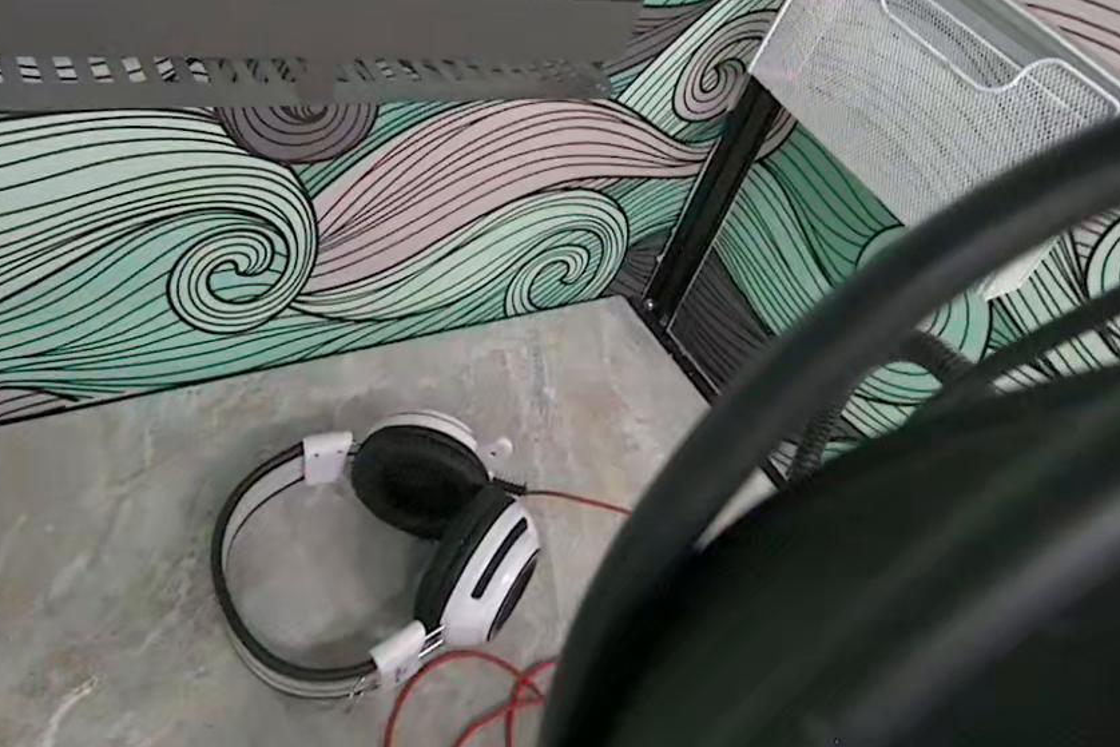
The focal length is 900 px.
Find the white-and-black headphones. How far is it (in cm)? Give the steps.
Position in the image: (421, 471)
Edge pixels: (332, 433), (412, 671)
Apparent span = sqrt((412 - 332)**2 + (671 - 433)**2) = 251 px
Physical span ~ 16.7 cm
Distance from the camera = focal length * physical span / apparent span = 900 * 16.7 / 251 = 59.9 cm
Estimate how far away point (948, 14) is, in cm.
66.3
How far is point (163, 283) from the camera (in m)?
0.674
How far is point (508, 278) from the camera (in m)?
0.887
